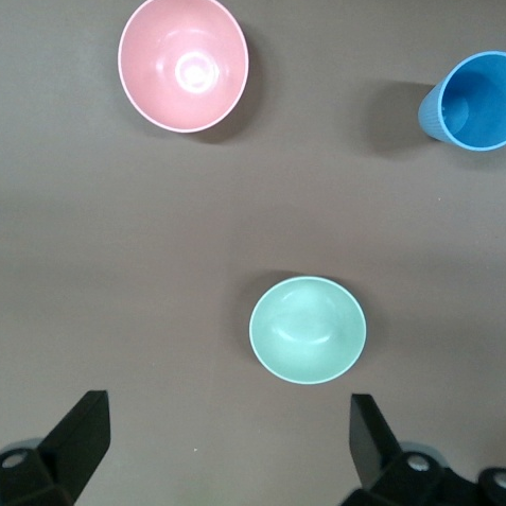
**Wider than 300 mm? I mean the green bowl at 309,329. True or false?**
False

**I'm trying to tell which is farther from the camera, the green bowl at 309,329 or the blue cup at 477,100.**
green bowl

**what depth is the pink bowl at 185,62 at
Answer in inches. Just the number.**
18.1

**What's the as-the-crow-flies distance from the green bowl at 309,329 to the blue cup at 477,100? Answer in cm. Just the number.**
32.4

